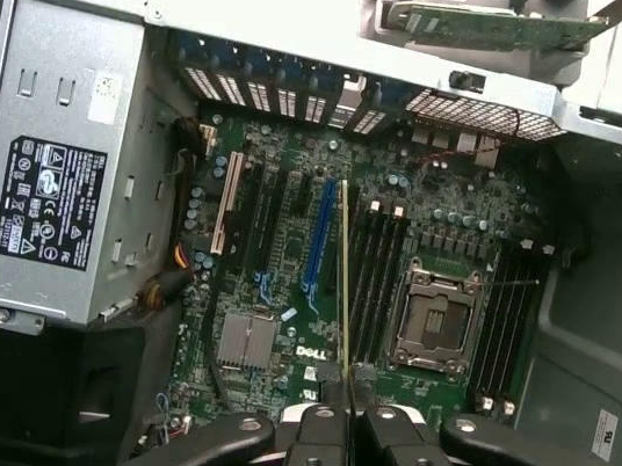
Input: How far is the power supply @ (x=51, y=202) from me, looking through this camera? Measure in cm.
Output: 24.0 centimeters.
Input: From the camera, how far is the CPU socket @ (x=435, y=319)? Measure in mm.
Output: 396 millimeters.
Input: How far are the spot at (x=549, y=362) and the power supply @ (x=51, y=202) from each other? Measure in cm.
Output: 38.2 centimeters.
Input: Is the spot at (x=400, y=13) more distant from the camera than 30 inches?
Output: No.
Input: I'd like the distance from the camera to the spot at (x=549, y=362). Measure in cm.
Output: 37.6 centimeters.
